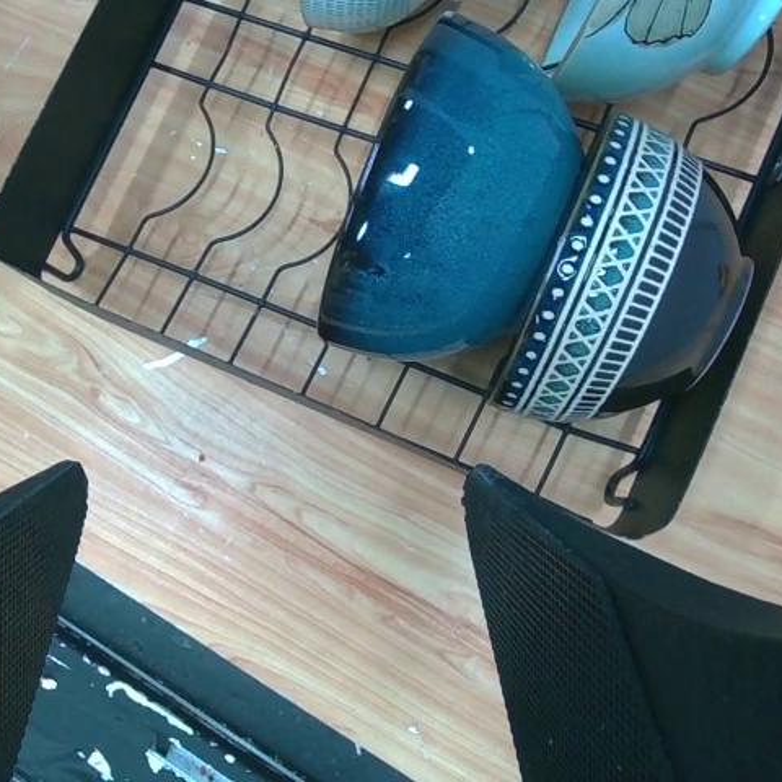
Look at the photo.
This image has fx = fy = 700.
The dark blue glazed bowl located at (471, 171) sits 20.0 cm from the camera.
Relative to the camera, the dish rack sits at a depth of 35.5 cm.
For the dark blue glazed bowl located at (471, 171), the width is 6.2 cm.
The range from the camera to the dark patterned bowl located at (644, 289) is 20.5 cm.
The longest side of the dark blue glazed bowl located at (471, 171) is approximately 10.2 cm.
